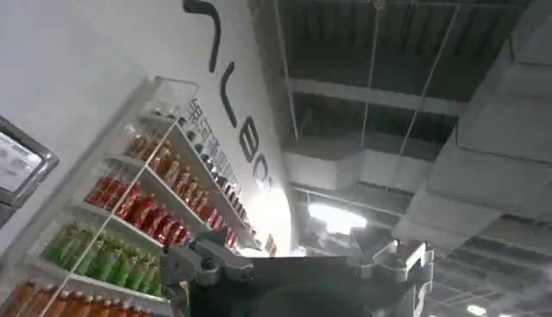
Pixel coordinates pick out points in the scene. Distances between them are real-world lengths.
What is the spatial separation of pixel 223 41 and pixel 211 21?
28.4 cm

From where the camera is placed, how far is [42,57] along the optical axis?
136.4 centimetres

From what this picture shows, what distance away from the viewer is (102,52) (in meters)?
1.652

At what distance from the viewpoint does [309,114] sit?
587.3cm

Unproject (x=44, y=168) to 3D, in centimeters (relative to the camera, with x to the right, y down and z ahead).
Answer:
(-53.5, 1.0, 64.2)

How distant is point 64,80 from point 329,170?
4.474 m

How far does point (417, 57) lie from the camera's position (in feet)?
12.327

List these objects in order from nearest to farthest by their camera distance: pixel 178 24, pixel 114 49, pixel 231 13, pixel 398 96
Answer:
1. pixel 114 49
2. pixel 178 24
3. pixel 231 13
4. pixel 398 96

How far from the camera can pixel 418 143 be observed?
4.611 m

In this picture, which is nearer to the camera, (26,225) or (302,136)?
(26,225)

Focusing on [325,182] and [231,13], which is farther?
[325,182]

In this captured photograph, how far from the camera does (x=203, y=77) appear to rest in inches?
106.15

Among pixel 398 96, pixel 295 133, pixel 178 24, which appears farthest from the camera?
pixel 295 133

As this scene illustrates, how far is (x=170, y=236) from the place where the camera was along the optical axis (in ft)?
7.126

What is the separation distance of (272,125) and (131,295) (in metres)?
3.480

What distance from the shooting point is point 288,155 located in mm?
5751

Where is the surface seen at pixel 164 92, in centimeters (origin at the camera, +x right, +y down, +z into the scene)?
(-86.1, -53.4, 212.6)

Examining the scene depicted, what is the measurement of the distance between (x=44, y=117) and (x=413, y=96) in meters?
3.546

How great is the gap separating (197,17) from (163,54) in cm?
54.2

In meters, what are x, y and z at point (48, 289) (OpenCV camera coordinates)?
(-1.173, 0.639, 1.437)

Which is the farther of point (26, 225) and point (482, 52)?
point (482, 52)

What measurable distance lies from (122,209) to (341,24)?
367.0cm

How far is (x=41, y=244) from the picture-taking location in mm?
1478
